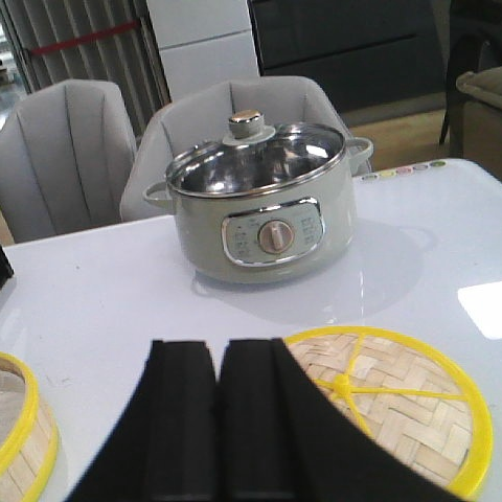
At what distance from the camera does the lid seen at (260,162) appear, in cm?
63.1cm
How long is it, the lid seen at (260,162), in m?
0.231m
